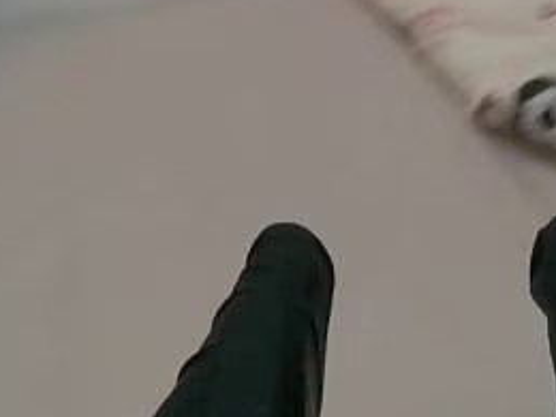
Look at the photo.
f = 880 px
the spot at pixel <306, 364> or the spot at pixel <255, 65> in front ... The spot at pixel <306, 364>.
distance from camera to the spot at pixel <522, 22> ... 78.8 cm.
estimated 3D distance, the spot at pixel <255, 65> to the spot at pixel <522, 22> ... 26.9 cm.
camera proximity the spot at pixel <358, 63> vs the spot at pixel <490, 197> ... The spot at pixel <490, 197>.
